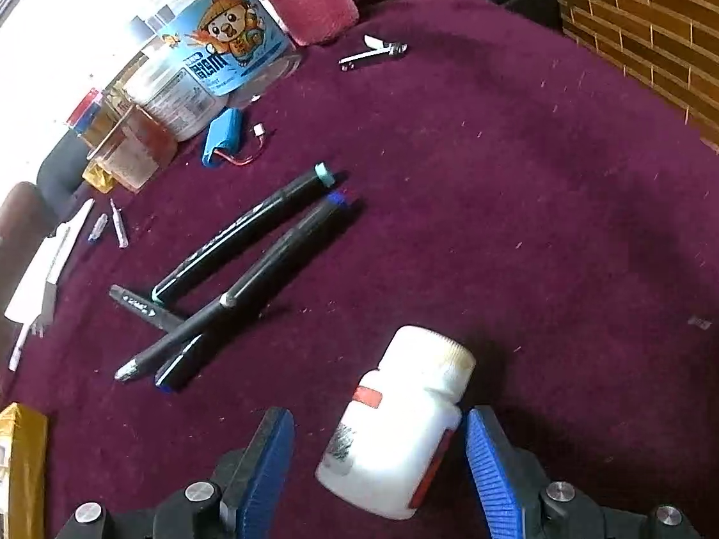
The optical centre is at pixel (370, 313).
1. in camera coordinates (x right, y down, z forward), what is the position of the nail clipper? use m.
(-0.001, -0.208, 0.265)
2. Find the white pill bottle in the camera frame (x right, y down, z forward) and report its coordinates in m.
(0.007, 0.032, 0.109)
3. The camera defines the axes x right, y down, z forward. What's the position of the blue battery pack relative to it in m?
(-0.132, -0.151, 0.295)
